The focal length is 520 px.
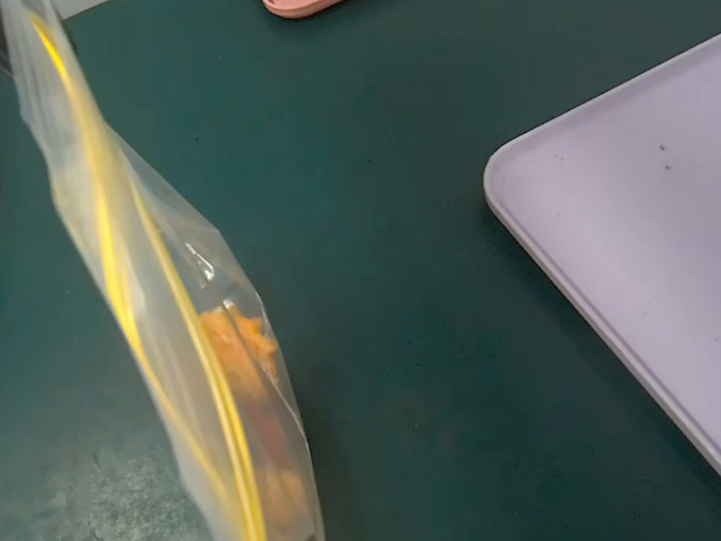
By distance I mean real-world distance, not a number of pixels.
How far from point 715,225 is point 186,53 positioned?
1.361 feet

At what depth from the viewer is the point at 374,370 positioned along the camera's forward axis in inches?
11.47

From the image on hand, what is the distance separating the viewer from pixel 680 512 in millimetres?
249

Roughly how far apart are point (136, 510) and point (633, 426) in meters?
0.246

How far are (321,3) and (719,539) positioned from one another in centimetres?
43.9

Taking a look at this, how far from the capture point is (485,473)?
0.260 m

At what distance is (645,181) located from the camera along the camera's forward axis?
347 mm

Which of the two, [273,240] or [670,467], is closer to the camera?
[670,467]

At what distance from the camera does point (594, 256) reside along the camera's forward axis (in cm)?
32.0

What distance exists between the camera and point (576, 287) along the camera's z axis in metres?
0.309

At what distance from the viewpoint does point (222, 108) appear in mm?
425

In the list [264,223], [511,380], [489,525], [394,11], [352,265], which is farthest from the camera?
[394,11]

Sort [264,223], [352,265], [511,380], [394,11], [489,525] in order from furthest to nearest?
[394,11], [264,223], [352,265], [511,380], [489,525]

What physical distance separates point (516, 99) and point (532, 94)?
0.011 m

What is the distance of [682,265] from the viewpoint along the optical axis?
314 millimetres

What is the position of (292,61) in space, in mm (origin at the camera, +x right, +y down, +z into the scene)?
(-61, -165, 449)

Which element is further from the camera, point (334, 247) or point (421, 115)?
point (421, 115)

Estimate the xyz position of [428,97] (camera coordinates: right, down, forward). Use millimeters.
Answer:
(46, -118, 409)

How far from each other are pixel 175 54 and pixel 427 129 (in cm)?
25.2

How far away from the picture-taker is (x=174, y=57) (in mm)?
471

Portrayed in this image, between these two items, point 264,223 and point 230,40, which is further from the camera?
point 230,40

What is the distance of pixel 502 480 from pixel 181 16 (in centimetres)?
47.8

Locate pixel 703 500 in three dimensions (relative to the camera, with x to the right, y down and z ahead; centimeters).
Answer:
(14.4, 9.3, 25.1)
